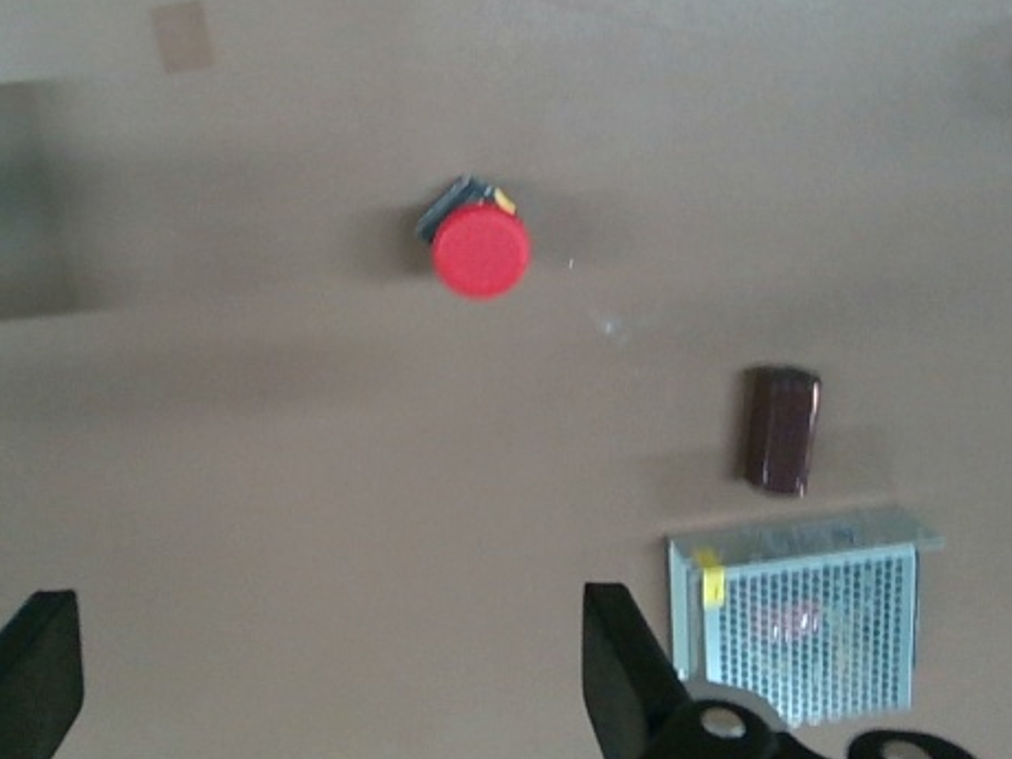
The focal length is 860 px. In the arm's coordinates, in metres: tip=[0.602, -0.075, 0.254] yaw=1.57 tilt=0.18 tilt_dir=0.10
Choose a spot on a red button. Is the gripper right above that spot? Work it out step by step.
Red button: at (482, 243)
Going straight down, the gripper lands at: (358, 273)
Gap right in the image ≈ 0.051 m
Gap up in the image ≈ 0.030 m
Image right, in the arm's axes = (cos(yaw), sin(yaw)) = (cos(1.57), sin(1.57)) = (0.001, 1.000)
Image up, in the arm's axes = (-sin(yaw), cos(yaw)) = (-1.000, 0.001)
Move = gap right × image right + gap up × image up = 0.051 × (0.001, 1.000) + 0.030 × (-1.000, 0.001) = (-0.030, 0.051) m
New position = tip + move = (0.602, -0.075) + (-0.030, 0.051) = (0.572, -0.024) m
Length of the move = √((-0.030)² + 0.051²) = 0.059 m
Lined up (within 0.02 m)? 0.059 ≥ 0.02, so no
